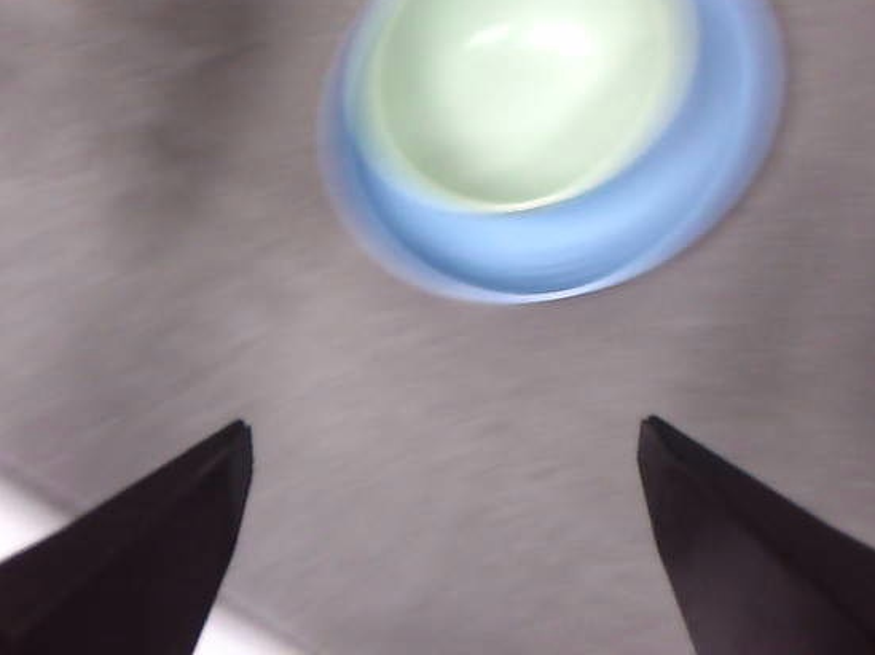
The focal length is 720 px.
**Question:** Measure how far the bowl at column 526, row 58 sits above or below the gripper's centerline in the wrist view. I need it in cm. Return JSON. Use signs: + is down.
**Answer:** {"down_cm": -4.0}

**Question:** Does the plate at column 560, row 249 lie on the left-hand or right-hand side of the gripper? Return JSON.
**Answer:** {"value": "right"}

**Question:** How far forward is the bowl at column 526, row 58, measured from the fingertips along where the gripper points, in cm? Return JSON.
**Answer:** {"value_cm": 28.1}

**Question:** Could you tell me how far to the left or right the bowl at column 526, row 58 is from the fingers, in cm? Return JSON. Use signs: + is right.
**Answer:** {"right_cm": 4.2}

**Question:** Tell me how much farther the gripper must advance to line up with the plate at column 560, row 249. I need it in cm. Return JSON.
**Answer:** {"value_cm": 21.6}

